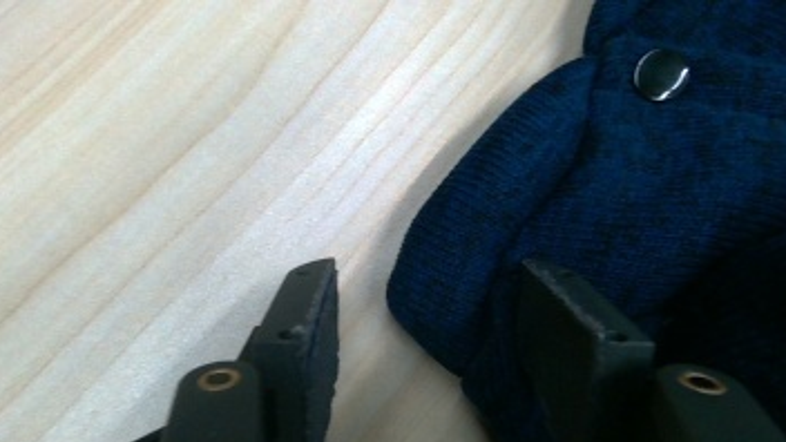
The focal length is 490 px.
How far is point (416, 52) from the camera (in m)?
0.136
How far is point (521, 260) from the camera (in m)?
0.096
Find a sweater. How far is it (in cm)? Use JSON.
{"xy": [628, 202], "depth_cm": 9.8}
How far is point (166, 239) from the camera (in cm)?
11.8
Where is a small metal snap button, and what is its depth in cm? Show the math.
Position in the image: (662, 72)
Edges: (660, 50), (660, 101)
Size in the image = 101 − 50 = 51 px
Physical size ≈ 1.2 cm
Depth = focal length × physical size ÷ size in the image = 490 × 1.2 ÷ 51 = 11.5 cm
